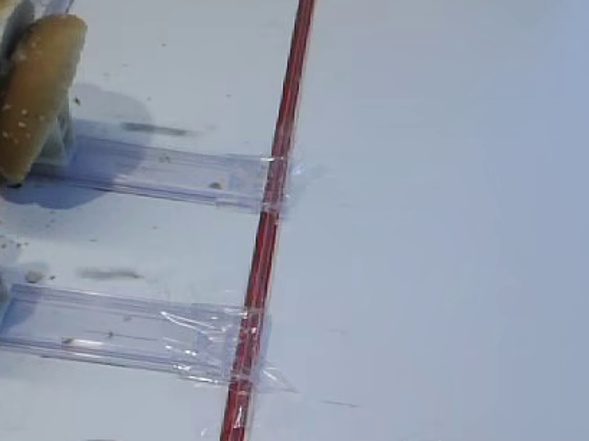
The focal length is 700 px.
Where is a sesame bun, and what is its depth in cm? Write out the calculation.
Location: (32, 98)
Endpoints: (3, 175), (63, 15)
Size in the image = sqrt((63 - 3)^2 + (175 - 15)^2) = 171 px
Real size ≈ 8.2 cm
Distance = focal length * real size / size in the image = 700 * 8.2 / 171 = 33.6 cm
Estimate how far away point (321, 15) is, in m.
0.498
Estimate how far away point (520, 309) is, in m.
0.358
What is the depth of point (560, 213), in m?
0.399
